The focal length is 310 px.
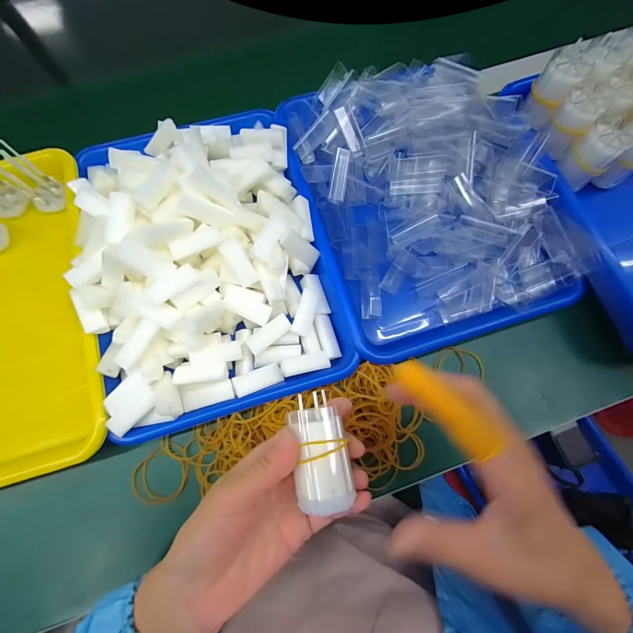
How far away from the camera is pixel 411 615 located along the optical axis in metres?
0.21

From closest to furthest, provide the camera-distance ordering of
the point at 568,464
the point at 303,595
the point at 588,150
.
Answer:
the point at 303,595
the point at 588,150
the point at 568,464

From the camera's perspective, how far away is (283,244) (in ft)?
0.96

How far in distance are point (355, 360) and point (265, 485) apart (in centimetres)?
13.9

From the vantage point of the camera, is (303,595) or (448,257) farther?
(448,257)

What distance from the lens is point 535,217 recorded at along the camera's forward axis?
1.028ft

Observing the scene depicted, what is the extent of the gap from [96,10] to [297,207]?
1069 millimetres

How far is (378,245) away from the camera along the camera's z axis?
0.33 meters

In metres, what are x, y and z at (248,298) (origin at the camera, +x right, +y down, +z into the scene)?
(-0.066, -0.017, 0.293)

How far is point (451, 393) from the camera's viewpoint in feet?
0.55

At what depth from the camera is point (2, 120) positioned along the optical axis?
1.06 m

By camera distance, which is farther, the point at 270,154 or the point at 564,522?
the point at 270,154

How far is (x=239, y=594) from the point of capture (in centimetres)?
18.7

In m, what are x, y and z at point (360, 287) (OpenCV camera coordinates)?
(0.047, -0.030, 0.325)

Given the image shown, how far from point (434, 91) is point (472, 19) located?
317mm

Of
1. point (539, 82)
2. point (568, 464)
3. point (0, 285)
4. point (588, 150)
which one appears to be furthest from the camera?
point (568, 464)

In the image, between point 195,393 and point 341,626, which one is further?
point 195,393

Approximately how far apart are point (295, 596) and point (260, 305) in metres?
0.24

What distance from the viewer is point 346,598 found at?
0.23 meters

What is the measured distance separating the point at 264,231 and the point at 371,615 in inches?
12.05

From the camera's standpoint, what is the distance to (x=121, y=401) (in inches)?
10.50

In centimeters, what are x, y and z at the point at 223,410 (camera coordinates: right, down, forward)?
(-8.4, 8.5, 27.5)

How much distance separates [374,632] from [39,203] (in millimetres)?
493
